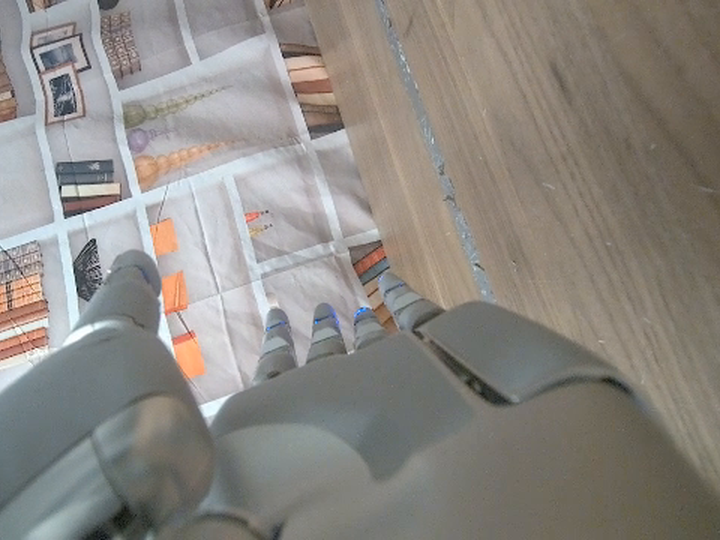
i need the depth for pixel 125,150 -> about 53.4 cm
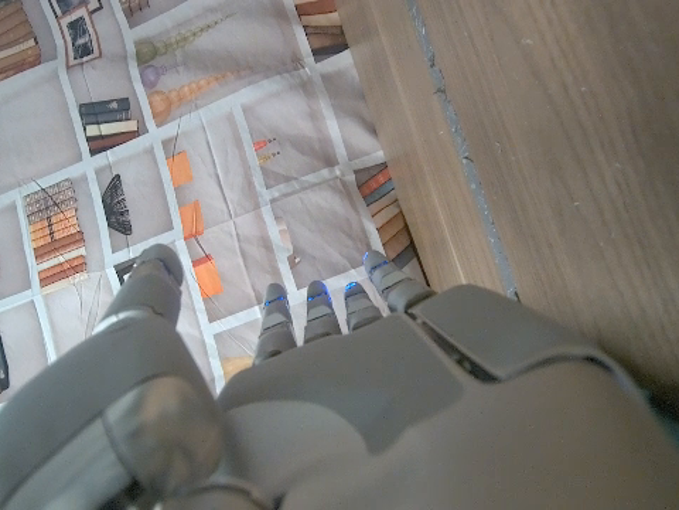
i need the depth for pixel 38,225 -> about 53.3 cm
